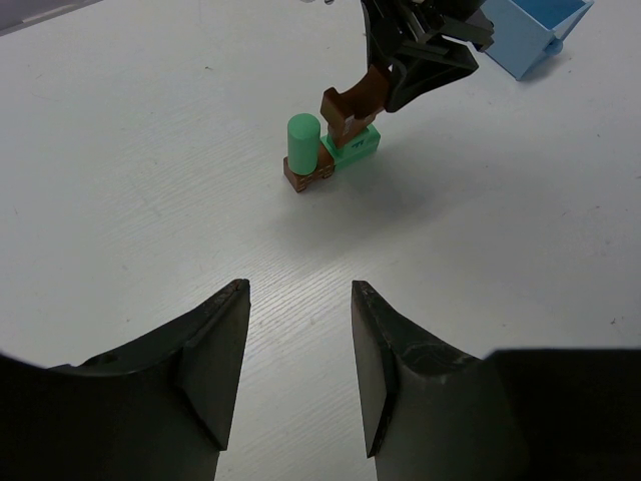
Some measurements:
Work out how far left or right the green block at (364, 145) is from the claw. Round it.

right 2 in

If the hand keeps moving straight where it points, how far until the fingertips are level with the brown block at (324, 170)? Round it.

9 in

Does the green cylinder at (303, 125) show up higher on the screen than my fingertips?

yes

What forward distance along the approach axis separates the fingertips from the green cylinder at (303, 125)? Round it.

9 in

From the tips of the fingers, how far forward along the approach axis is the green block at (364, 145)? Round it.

10 in

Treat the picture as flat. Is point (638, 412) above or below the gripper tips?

below

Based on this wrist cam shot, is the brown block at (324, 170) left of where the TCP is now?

no

